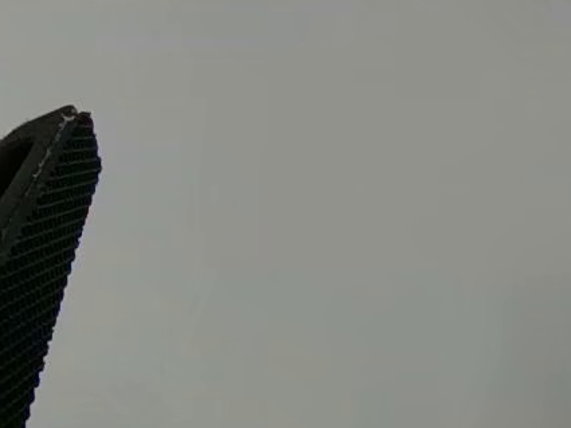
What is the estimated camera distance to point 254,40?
360 mm

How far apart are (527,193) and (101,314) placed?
141 millimetres

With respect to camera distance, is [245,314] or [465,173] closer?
[245,314]

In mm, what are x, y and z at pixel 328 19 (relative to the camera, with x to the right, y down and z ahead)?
(19, -83, 366)

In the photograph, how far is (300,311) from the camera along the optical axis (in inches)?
10.32

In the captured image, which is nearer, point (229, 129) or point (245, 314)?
point (245, 314)

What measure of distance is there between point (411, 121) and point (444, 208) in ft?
0.149

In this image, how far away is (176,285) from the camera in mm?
273

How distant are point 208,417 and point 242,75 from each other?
150mm

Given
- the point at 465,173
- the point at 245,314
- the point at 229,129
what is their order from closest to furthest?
1. the point at 245,314
2. the point at 465,173
3. the point at 229,129

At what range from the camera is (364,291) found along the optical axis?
0.868 ft

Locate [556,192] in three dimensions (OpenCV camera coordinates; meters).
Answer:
(0.091, -0.007, 0.286)

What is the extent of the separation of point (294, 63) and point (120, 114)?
2.77 inches

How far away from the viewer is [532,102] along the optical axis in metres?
0.319

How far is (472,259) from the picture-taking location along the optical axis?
26.9 cm

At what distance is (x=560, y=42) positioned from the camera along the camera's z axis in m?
0.343

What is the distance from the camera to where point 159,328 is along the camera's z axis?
26.2cm

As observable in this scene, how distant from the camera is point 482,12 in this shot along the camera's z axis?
1.189ft

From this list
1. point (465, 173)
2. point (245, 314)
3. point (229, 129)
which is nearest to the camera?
point (245, 314)

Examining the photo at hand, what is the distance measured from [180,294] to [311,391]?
5.3 cm

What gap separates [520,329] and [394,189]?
0.068 metres

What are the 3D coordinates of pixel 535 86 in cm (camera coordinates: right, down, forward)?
(9.6, -4.9, 32.5)
